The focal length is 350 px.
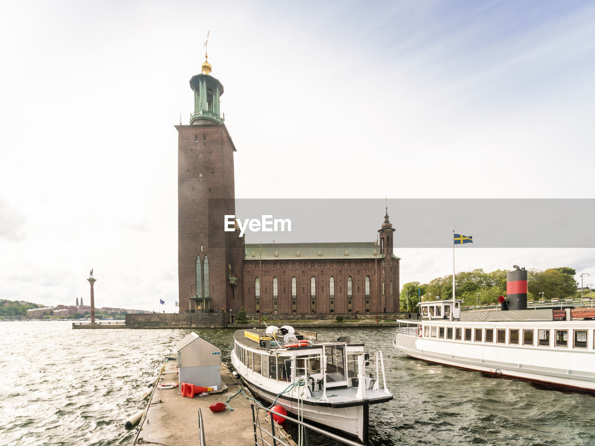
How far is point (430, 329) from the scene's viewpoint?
111 feet

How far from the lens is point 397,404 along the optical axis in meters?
20.6

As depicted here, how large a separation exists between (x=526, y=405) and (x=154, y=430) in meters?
20.1

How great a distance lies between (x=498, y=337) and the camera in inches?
1075

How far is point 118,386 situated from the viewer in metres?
25.5

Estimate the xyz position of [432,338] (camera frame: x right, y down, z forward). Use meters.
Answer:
(12.73, 10.93, 33.19)

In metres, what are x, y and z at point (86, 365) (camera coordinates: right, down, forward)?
(-20.67, 13.98, 34.31)

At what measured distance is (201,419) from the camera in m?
9.24

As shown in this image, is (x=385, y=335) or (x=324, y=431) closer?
(x=324, y=431)

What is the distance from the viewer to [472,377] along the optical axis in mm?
26625

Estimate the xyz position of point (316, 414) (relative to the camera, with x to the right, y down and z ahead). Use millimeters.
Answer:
(815, 8086, 14828)

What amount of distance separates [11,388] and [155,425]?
73.3 feet

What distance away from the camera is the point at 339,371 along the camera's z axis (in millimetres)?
15906

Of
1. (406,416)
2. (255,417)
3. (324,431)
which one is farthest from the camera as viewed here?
(406,416)

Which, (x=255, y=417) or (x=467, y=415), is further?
(x=467, y=415)

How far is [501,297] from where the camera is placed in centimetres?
3028

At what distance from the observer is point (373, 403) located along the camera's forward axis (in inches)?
548

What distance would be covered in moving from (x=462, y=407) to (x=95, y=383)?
85.0ft

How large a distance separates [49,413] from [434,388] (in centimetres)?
2421

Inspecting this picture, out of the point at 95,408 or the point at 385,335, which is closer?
the point at 95,408

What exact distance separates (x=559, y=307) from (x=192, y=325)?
223 feet

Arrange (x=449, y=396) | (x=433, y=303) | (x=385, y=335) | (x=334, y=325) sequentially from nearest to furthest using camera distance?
(x=449, y=396)
(x=433, y=303)
(x=385, y=335)
(x=334, y=325)

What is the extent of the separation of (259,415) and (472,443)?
9.62m
